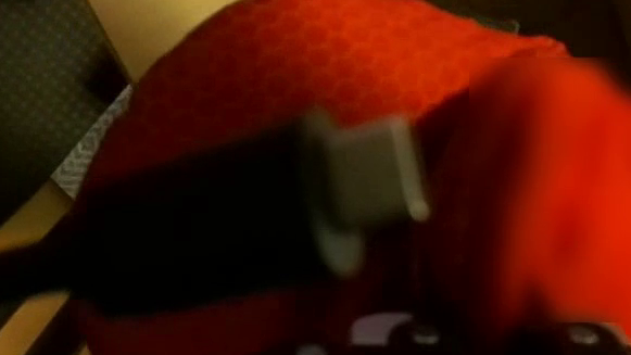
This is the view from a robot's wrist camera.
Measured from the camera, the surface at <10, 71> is 1.33 m away.
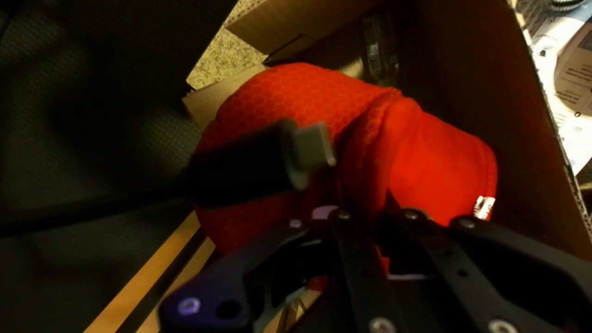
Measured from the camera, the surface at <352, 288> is 0.08 m away.
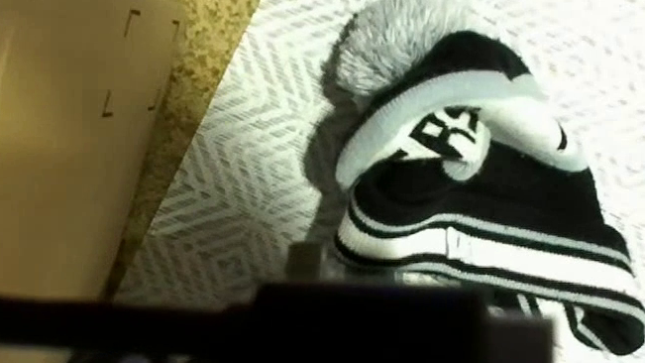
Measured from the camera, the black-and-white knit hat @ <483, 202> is 0.39 m away.
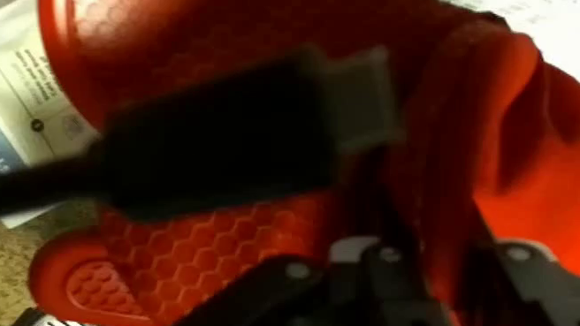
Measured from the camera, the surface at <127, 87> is 0.23 m away.
